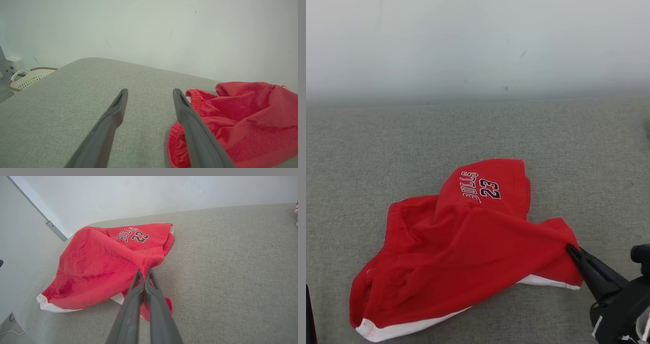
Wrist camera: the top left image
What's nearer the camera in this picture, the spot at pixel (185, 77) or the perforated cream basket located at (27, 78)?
the spot at pixel (185, 77)
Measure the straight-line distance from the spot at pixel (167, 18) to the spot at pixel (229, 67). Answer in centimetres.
41.2 centimetres
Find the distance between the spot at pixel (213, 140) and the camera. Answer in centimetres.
5.8 centimetres
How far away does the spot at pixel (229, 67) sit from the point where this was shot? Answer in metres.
0.590 metres
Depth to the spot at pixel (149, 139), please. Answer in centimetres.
18.1 centimetres
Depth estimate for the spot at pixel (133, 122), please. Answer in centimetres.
20.1 centimetres
